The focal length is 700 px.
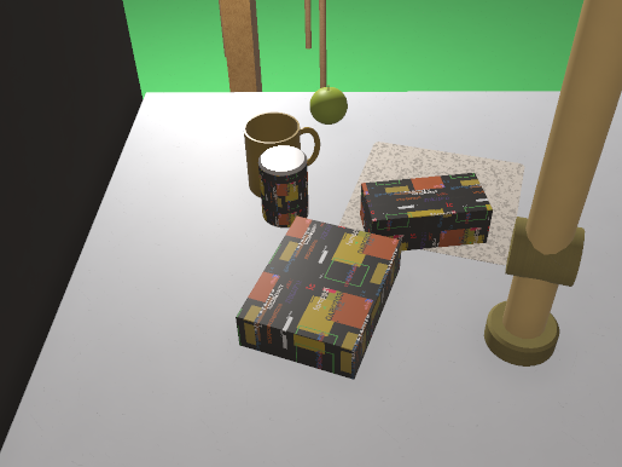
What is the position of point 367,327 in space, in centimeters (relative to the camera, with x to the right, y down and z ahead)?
(7.1, 11.8, 88.9)

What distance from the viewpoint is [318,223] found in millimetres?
1024

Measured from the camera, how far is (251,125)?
1141 millimetres

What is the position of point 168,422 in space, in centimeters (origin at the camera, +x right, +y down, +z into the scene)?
(-17.2, 22.9, 84.1)

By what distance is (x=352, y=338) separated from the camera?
33.93 inches

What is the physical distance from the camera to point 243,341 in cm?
91.9

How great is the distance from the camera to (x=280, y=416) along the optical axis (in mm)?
845

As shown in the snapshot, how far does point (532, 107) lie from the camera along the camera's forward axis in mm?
1350

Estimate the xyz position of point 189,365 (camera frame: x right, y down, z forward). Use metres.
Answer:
(-0.158, 0.172, 0.905)

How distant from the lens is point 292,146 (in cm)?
107.7

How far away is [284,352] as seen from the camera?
901mm

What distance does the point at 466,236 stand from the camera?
41.52 inches
